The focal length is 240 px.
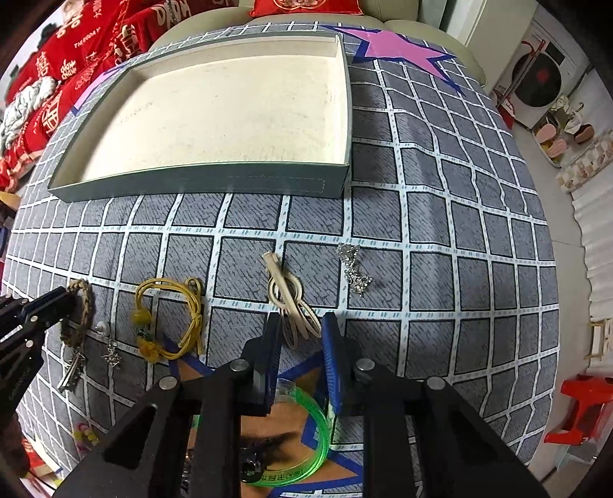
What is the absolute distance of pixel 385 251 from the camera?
0.455 ft

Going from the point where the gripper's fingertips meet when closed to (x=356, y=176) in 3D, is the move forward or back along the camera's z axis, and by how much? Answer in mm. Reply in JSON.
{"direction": "forward", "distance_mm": 22}

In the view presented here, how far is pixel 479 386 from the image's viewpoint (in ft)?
0.374

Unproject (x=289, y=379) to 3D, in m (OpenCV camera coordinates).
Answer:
(-0.006, 0.066, 0.121)

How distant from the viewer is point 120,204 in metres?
0.150

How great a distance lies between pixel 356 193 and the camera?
148 millimetres

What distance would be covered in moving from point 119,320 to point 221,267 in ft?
0.297

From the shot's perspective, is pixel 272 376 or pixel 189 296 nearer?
pixel 272 376

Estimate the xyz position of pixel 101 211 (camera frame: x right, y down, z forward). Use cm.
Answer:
(-17.6, -4.5, 15.0)

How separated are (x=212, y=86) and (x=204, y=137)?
84 millimetres

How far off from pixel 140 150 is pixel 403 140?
229mm

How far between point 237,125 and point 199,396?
184mm

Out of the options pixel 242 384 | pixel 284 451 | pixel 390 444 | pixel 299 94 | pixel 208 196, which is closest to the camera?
pixel 390 444

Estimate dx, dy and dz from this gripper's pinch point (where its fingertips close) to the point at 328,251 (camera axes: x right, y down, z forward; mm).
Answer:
(16, -43, 10)

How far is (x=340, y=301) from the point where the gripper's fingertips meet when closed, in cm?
2.6

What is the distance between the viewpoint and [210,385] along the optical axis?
0.207ft

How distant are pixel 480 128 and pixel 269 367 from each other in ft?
0.985

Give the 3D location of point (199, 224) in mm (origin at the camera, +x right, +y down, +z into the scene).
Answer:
(-66, -24, 143)

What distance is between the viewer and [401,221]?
5.64 inches

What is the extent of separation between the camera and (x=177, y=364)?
4.80 inches

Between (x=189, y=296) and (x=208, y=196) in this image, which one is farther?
(x=208, y=196)

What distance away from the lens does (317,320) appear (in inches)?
5.08

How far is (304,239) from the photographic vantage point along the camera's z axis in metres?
0.141

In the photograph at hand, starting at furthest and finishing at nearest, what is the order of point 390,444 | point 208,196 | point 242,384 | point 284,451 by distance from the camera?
1. point 208,196
2. point 284,451
3. point 242,384
4. point 390,444

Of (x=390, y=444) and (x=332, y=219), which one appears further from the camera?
(x=332, y=219)

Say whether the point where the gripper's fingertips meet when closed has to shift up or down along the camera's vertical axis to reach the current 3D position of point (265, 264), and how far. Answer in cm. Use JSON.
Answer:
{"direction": "up", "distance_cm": 3.5}

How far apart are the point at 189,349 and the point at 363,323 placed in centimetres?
10.4
